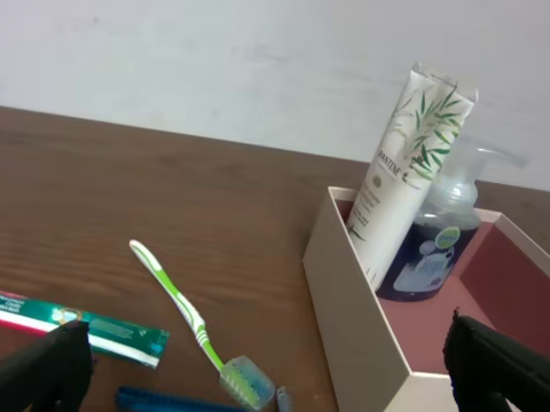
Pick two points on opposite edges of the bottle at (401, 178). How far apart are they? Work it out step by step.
Real size ~ 4.8 cm
Edge pixels: (371, 162), (427, 191)
Size in pixels = sqrt((427 - 371)**2 + (191 - 162)**2) = 63 px
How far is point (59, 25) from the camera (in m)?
0.497
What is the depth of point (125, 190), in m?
0.433
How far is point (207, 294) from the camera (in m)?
0.326
